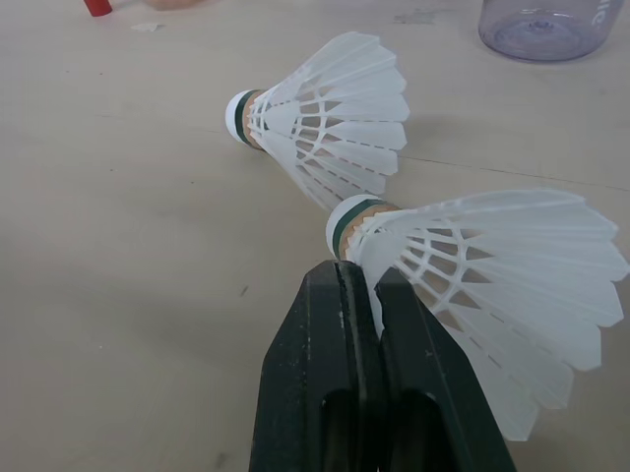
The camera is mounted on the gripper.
| measured depth of the spot at column 324, row 154 | 158 mm |
| depth margin the spot at column 456, row 270 over the spot at column 408, row 289 | 30 mm |
| estimated depth of the spot at column 521, row 357 | 93 mm |
| distance between the spot at column 479, row 167 and the spot at column 324, row 154 | 72 mm |
